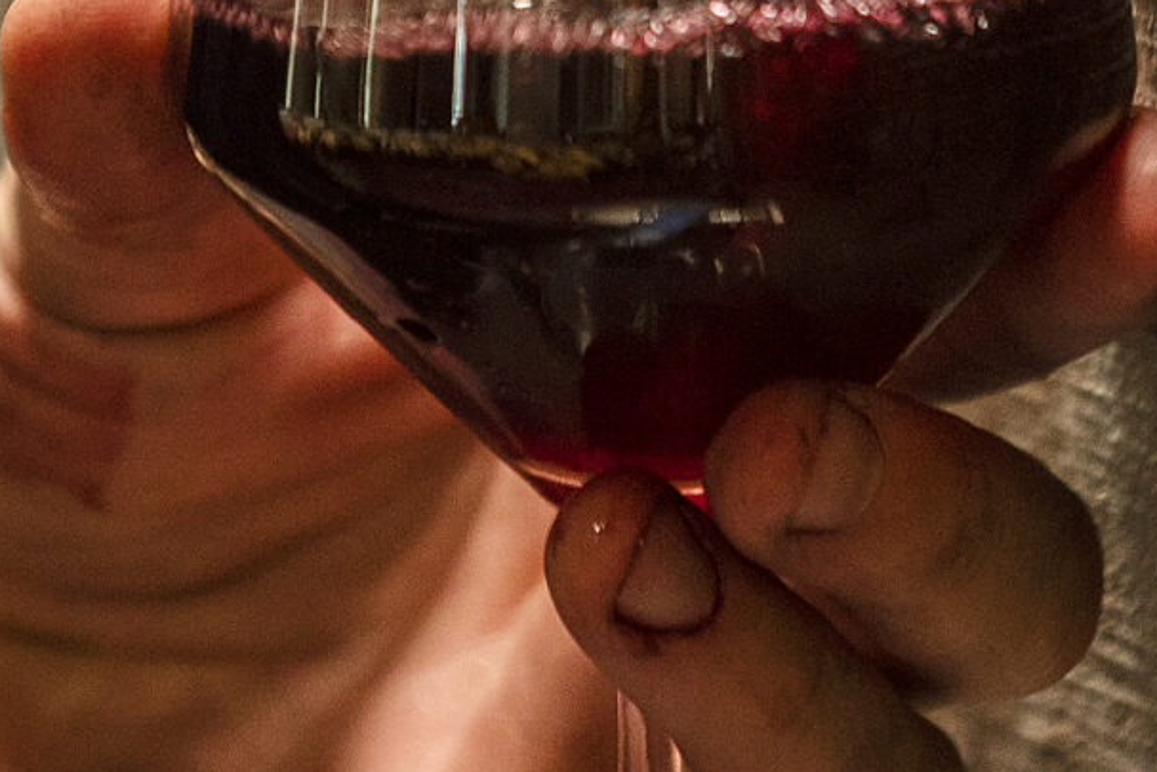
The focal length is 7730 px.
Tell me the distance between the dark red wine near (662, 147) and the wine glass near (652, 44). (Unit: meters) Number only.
0.009

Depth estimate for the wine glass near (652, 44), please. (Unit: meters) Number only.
0.652

